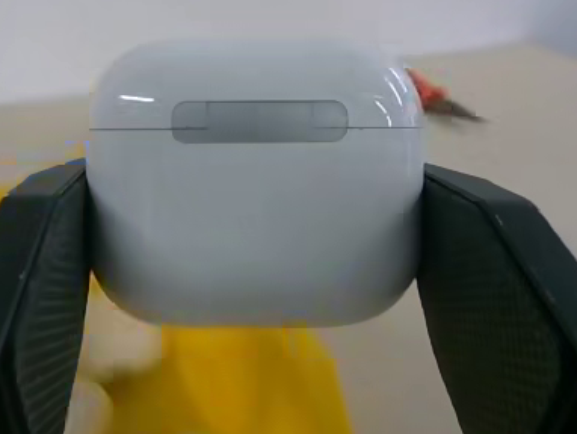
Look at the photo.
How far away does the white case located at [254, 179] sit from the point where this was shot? 3 inches.
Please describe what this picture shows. A glossy white case with rounded corners is held between two black gripper fingers above a pale surface, with a blurred yellow object and a red-orange object with a dark tip in the background.
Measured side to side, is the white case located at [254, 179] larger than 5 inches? No.
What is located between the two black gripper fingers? A white case
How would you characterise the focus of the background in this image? The background is blurred and out of focus.
